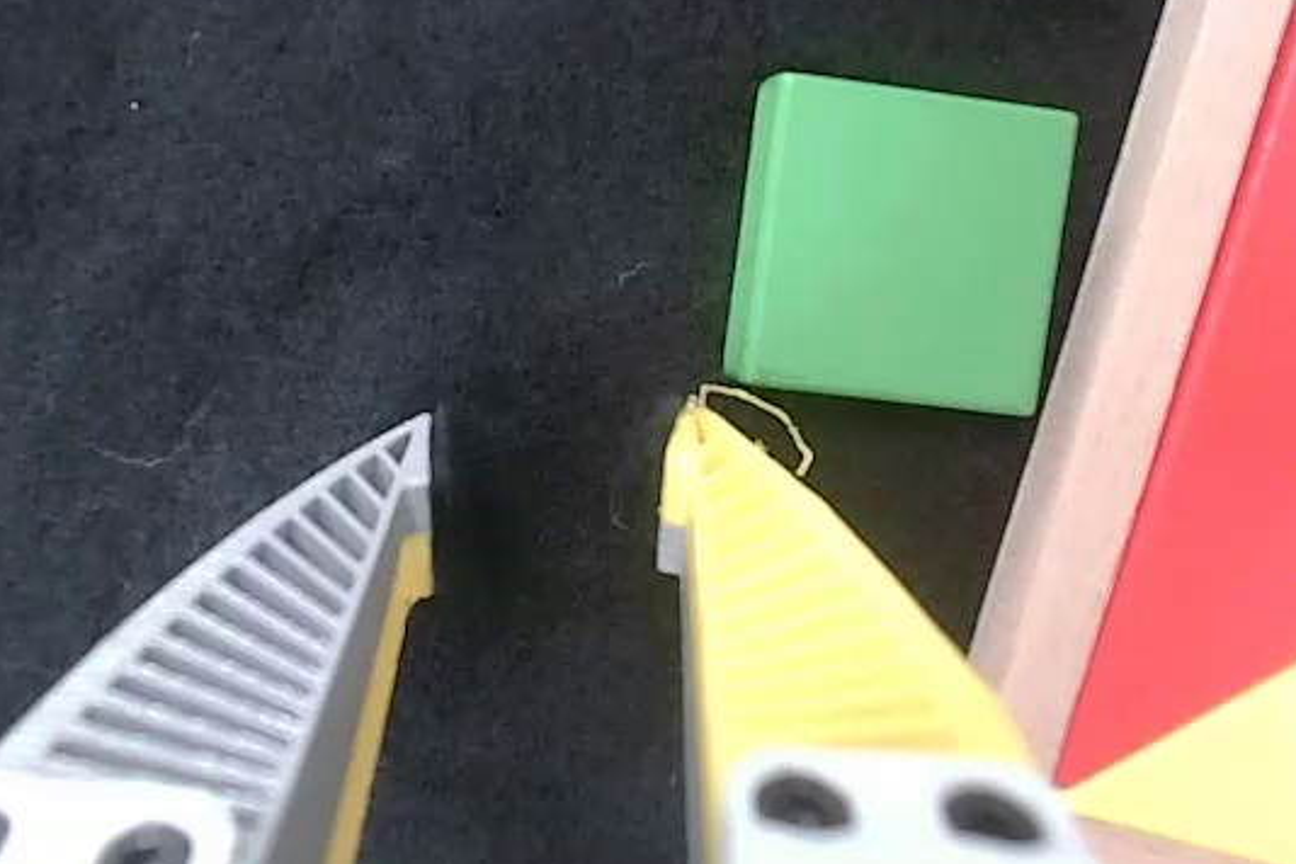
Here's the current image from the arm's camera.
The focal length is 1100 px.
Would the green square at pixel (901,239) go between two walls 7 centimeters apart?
Yes.
